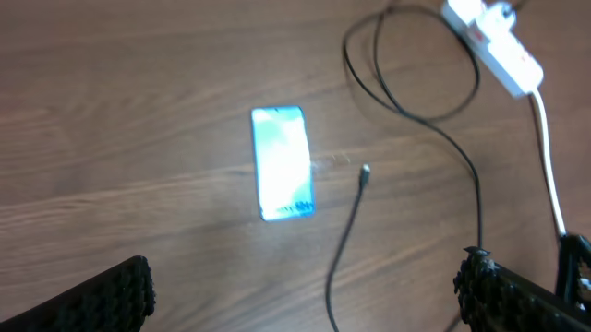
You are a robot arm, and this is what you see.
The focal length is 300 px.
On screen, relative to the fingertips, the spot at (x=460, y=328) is lower.
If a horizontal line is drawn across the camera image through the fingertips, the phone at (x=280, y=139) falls above it.
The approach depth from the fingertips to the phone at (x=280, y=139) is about 333mm.
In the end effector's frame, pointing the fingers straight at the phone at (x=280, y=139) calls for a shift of 23mm to the left and 83mm down.
